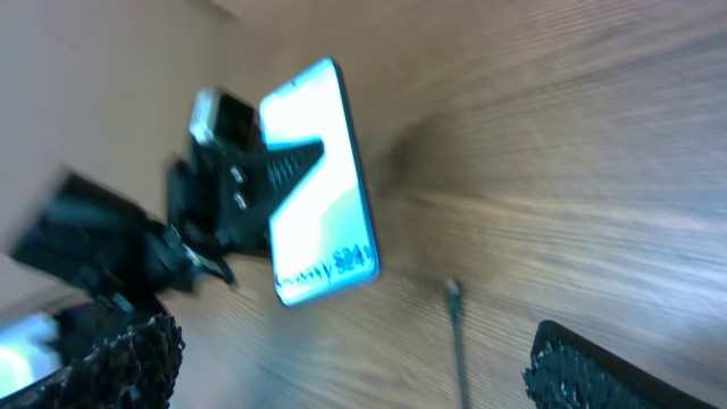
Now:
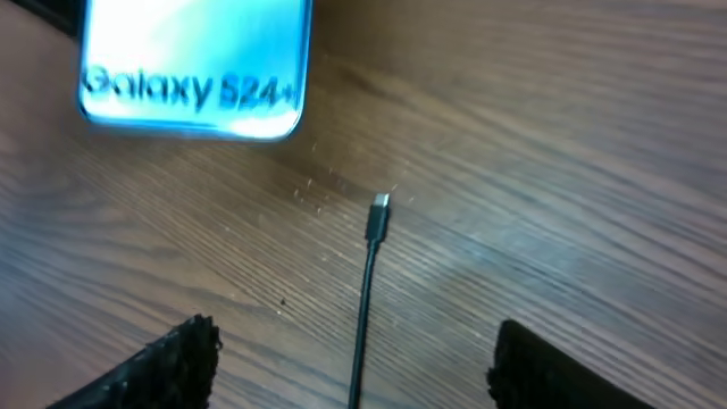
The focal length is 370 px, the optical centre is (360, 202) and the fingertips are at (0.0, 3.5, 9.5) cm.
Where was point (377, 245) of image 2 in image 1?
[455, 317]
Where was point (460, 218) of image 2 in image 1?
[511, 287]
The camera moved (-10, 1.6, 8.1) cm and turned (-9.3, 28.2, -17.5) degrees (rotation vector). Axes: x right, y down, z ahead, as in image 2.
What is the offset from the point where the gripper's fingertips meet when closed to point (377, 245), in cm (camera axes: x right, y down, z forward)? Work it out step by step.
Same point in image 1: (455, 317)
Lens distortion: small
With the camera's turn undone = (455, 317) rotated by (9.3, -28.2, 17.5) degrees = (242, 250)
Disparity in x = 242 − 377 = -135 px
Pixels from centre = 242 − 360 = -118 px
Depth = (focal length × move right − pixels from centre × move ahead) ÷ disparity = (370 × (-10) − (-118) × 8.1) ÷ (-135) = (-3700 − (-955.8)) ÷ (-135) = -2744.2 ÷ (-135) = 20.3 cm
Right of the camera = (x − centre x) × depth ÷ focal length = (377 − 360) × 20.3 ÷ 370 = 0.9 cm
Down from the camera = (y − centre y) × depth ÷ focal length = (245 − 202) × 20.3 ÷ 370 = 2.4 cm
From the fingertips = (right, down, depth) − fingertips = (0.9, 2.4, 20.3) − (0.0, 3.5, 9.5) = (0.9, -1.1, 10.8) cm
Between the fingers? no
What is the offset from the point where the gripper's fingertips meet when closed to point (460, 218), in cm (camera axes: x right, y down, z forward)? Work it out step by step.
Same point in image 1: (511, 287)
Lens distortion: small
With the camera's turn undone = (511, 287) rotated by (9.3, -28.2, 17.5) degrees = (301, 233)
Disparity in x = 301 − 460 = -159 px
Pixels from centre = 301 − 360 = -59 px
Depth = (focal length × move right − pixels from centre × move ahead) ÷ disparity = (370 × (-10) − (-59) × 8.1) ÷ (-159) = (-3700 − (-477.9)) ÷ (-159) = -3222.1 ÷ (-159) = 20.3 cm
Right of the camera = (x − centre x) × depth ÷ focal length = (460 − 360) × 20.3 ÷ 370 = 5.5 cm
Down from the camera = (y − centre y) × depth ÷ focal length = (218 − 202) × 20.3 ÷ 370 = 0.9 cm
From the fingertips = (right, down, depth) − fingertips = (5.5, 0.9, 20.3) − (0.0, 3.5, 9.5) = (5.5, -2.6, 10.8) cm
Between the fingers? no
